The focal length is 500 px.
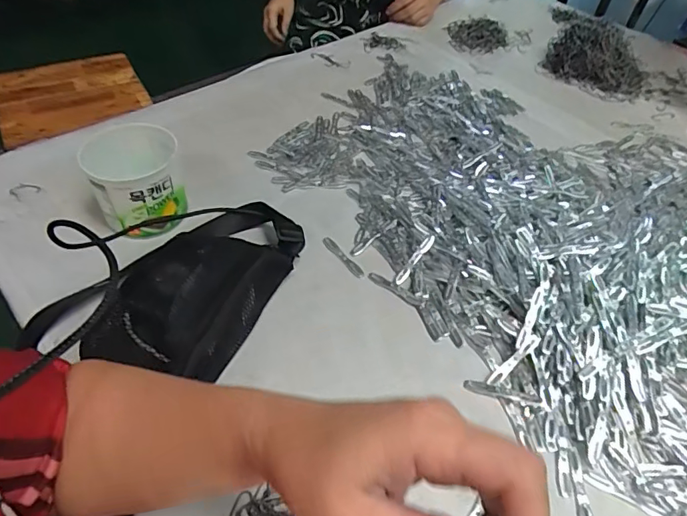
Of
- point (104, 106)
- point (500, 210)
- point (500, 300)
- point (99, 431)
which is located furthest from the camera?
point (104, 106)

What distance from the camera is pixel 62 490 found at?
0.29m

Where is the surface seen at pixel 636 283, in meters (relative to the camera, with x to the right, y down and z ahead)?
(0.301, 0.026, 0.511)

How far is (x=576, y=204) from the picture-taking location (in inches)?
24.38

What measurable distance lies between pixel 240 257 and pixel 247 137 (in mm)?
318

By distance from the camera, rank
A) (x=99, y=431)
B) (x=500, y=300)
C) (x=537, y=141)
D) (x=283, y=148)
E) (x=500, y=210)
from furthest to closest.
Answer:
(x=537, y=141) > (x=283, y=148) > (x=500, y=210) > (x=500, y=300) > (x=99, y=431)

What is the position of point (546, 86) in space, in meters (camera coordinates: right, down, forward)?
(0.361, -0.305, 0.885)

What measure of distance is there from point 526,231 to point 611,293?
0.369 feet

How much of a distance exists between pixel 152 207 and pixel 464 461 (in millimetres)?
460

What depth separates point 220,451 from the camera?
24.1 centimetres

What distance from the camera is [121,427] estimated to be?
28.4 cm

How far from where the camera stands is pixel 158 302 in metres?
0.42

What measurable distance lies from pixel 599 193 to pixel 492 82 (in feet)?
1.06

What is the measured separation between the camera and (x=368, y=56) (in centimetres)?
89.8

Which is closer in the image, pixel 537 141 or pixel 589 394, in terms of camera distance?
pixel 589 394

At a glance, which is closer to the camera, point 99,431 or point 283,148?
point 99,431

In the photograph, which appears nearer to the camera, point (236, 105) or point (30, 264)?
point (30, 264)

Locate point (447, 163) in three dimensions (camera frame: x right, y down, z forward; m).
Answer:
(0.145, -0.131, 0.691)

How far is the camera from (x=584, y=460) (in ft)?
1.41

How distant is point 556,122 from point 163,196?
61.4 cm

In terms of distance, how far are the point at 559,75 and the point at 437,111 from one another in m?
0.30

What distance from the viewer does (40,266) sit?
1.782 ft

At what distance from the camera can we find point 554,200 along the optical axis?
2.036 feet
